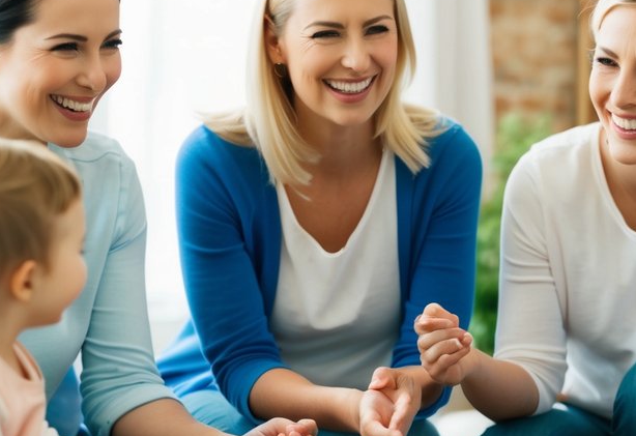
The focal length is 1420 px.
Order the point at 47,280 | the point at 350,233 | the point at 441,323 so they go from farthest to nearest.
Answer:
1. the point at 350,233
2. the point at 441,323
3. the point at 47,280

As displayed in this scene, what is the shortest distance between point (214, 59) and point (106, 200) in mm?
1821

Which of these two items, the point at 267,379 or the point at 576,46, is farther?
the point at 576,46

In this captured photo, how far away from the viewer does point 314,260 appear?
251 centimetres

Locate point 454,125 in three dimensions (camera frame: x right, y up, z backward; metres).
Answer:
(0.25, 0.17, -2.61)

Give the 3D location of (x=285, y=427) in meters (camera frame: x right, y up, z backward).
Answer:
(-0.05, -0.30, -2.06)

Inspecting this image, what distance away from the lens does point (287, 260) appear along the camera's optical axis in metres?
2.53

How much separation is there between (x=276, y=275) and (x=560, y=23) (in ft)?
9.50

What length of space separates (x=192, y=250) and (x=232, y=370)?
223 mm

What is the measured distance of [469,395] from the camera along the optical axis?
2349 millimetres

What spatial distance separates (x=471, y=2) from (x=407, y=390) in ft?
8.60

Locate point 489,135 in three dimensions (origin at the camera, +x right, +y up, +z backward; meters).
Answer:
(0.57, 0.28, -4.71)

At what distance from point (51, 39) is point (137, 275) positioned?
0.39m

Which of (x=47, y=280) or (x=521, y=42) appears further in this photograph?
(x=521, y=42)

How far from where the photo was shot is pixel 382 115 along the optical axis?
2.57m

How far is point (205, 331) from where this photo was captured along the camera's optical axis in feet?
8.10

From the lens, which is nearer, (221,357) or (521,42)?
(221,357)

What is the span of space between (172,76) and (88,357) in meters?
1.79

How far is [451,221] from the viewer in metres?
2.54

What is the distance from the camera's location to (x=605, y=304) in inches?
96.4

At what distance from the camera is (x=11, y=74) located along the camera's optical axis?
215 cm

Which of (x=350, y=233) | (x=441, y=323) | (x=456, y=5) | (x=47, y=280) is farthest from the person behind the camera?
(x=456, y=5)

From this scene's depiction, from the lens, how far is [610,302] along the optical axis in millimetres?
2446
